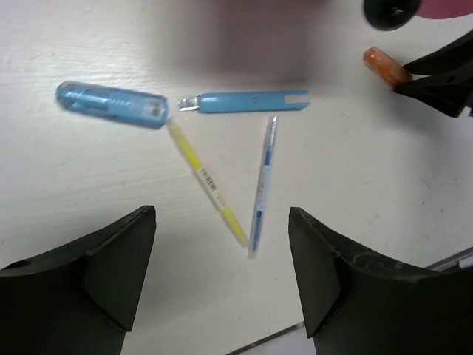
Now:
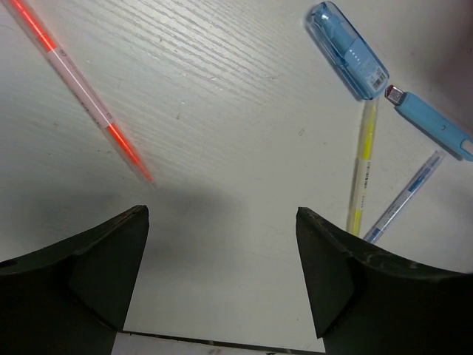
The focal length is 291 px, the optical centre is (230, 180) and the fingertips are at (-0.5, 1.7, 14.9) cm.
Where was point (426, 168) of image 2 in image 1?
[269, 138]
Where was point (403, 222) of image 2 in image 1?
[281, 189]
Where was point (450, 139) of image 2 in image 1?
[271, 103]
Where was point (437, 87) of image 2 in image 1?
[230, 72]
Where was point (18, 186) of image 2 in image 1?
out of view
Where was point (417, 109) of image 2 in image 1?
[217, 102]
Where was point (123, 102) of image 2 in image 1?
out of view
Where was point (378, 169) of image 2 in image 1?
[221, 166]
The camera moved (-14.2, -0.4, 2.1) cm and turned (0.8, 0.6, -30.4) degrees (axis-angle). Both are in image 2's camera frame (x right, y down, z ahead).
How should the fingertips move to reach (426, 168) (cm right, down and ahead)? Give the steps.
Same point in image 1: (269, 138)
Lens distortion: small
Without the rotation = (269, 138) rotated by (-0.8, -0.6, 30.4) degrees = (281, 167)
Shift in x = 281 − 426 = -145 px
Pixels from centre = 281 − 230 = 51 px
Depth = (focal length × move right − pixels from centre × move ahead) ÷ shift = (291 × (-14.2) − 51 × 2.1) ÷ (-145) = (-4132.2 − 107.1) ÷ (-145) = -4239.3 ÷ (-145) = 29.2 cm
Right of the camera ≈ 19.8 cm
Down from the camera ≈ -1.1 cm
Offset = (right, down, depth) − fingertips = (19.8, -1.1, 29.2) − (-0.5, 1.7, 14.9) = (20.3, -2.8, 14.3) cm
Would closing now pinch that exact spot? no
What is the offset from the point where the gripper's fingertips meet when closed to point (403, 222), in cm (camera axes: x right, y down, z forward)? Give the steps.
Same point in image 1: (281, 189)
Lens distortion: small
Without the rotation = (281, 189) rotated by (-0.8, -0.6, 30.4) degrees = (265, 217)
Shift in x = 265 − 403 = -138 px
Pixels from centre = 265 − 230 = 35 px
Depth = (focal length × move right − pixels from centre × move ahead) ÷ shift = (291 × (-14.2) − 35 × 2.1) ÷ (-138) = (-4132.2 − 73.5) ÷ (-138) = -4205.7 ÷ (-138) = 30.5 cm
Right of the camera ≈ 18.4 cm
Down from the camera ≈ 4.4 cm
Offset = (right, down, depth) − fingertips = (18.4, 4.4, 30.5) − (-0.5, 1.7, 14.9) = (18.9, 2.7, 15.6) cm
Would closing now pinch that exact spot? no
